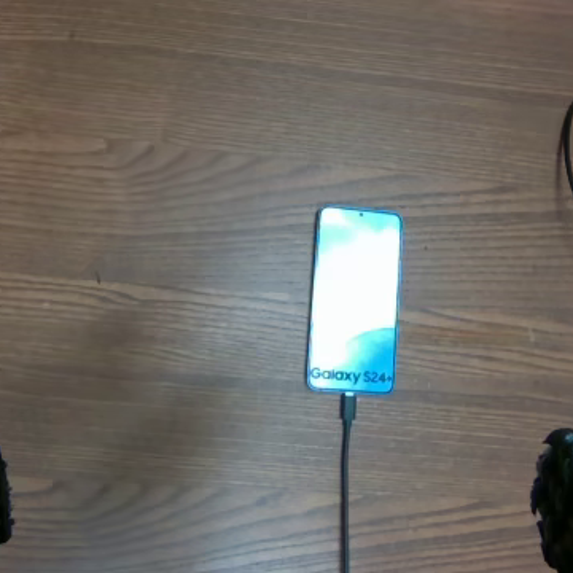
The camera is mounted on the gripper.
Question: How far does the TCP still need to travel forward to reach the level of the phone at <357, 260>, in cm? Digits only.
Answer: 34.2

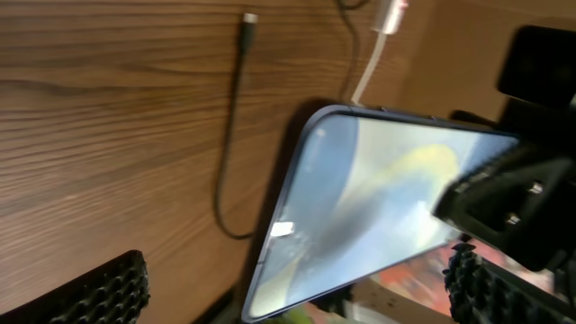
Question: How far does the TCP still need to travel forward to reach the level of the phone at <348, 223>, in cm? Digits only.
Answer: 1.0

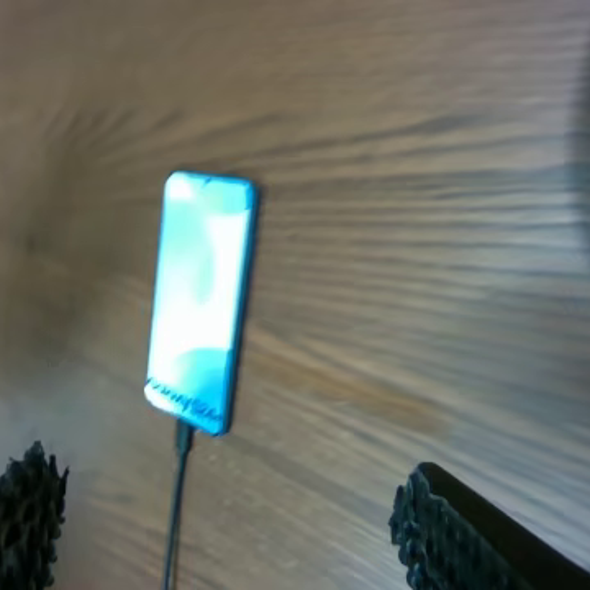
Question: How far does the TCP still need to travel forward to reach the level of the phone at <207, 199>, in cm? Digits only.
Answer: 24.4

